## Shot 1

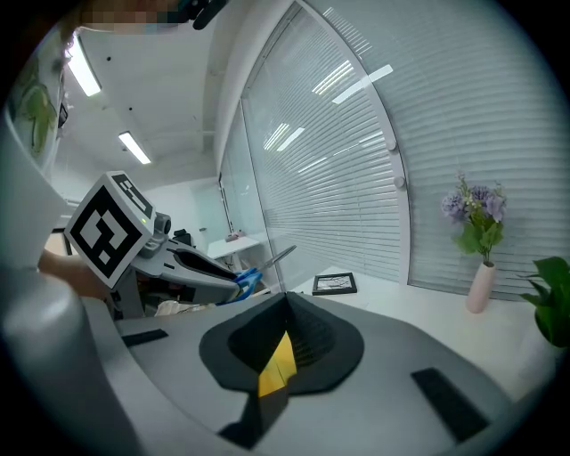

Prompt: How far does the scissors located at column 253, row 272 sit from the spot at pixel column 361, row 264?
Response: 49.2 centimetres

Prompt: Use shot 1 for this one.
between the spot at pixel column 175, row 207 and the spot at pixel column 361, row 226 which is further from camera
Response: the spot at pixel column 175, row 207

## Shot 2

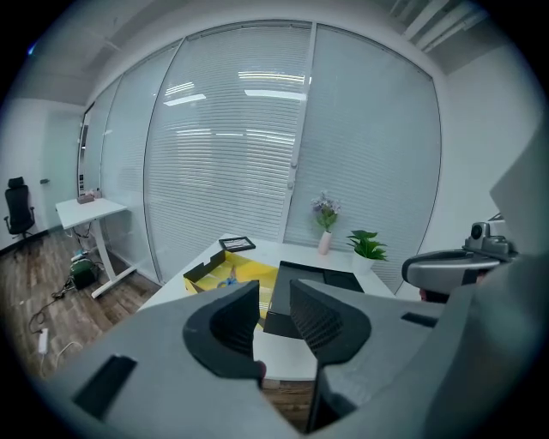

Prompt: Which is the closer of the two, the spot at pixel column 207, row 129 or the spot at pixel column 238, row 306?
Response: the spot at pixel column 238, row 306

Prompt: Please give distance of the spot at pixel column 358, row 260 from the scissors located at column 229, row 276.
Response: 53.0 centimetres

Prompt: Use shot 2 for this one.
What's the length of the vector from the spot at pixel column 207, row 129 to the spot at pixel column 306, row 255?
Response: 92.3 centimetres

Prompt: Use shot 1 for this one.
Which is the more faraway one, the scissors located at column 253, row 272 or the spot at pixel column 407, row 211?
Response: the spot at pixel column 407, row 211

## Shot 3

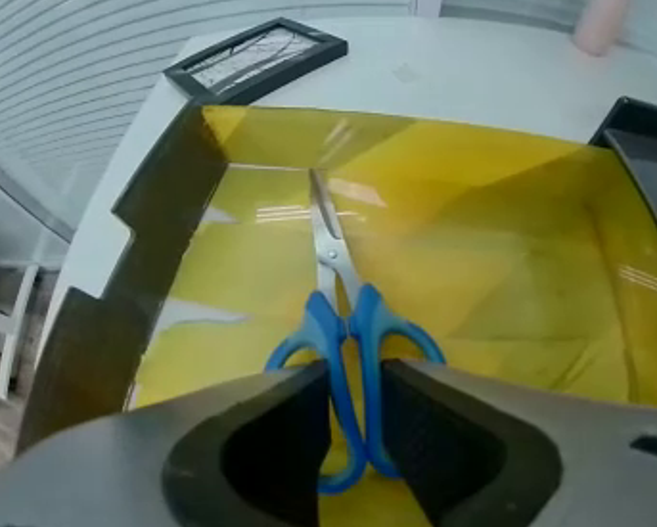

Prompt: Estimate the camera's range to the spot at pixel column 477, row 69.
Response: 22.7 centimetres

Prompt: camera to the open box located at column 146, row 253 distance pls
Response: 13.1 centimetres

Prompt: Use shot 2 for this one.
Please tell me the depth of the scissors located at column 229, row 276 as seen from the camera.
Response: 40.6 centimetres

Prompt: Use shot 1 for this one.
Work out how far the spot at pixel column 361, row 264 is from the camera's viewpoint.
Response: 51.5 centimetres

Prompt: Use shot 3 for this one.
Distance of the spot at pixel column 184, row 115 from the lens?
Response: 13.6 centimetres

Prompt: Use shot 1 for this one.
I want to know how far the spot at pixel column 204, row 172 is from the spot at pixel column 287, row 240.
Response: 411.2 centimetres

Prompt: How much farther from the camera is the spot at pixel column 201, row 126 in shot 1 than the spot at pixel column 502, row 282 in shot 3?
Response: 237.4 centimetres

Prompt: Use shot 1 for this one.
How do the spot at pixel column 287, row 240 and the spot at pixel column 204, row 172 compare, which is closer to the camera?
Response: the spot at pixel column 287, row 240

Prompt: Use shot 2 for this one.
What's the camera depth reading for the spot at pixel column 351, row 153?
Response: 60.1 centimetres

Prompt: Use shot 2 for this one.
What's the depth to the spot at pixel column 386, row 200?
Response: 63.8 centimetres

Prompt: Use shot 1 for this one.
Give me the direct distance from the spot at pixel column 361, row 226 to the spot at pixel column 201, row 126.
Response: 394.5 centimetres

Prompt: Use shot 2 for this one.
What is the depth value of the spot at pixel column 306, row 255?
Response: 63.6 centimetres

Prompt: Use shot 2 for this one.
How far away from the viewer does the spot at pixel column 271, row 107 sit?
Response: 57.7 centimetres

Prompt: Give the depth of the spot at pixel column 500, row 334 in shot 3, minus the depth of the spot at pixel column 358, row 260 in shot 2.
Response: -37.8 centimetres

